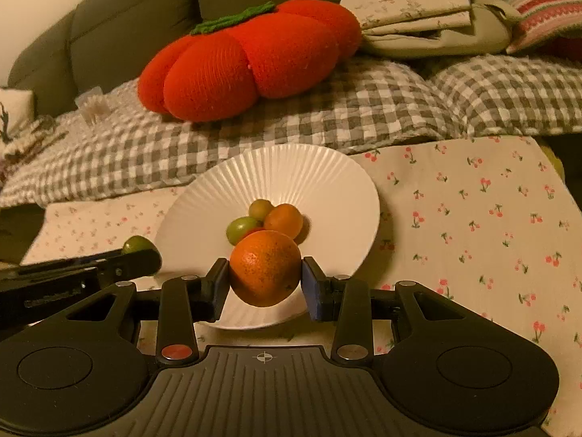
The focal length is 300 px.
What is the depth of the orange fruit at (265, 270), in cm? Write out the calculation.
Real span ~ 3.6 cm
Edge pixels: (265, 230), (265, 306)
Span in the image = 306 - 230 = 76 px
Distance = focal length * real span / span in the image = 300 * 3.6 / 76 = 14.2 cm
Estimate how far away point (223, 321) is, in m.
0.20
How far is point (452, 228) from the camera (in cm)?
23.5
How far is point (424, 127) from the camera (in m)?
0.29
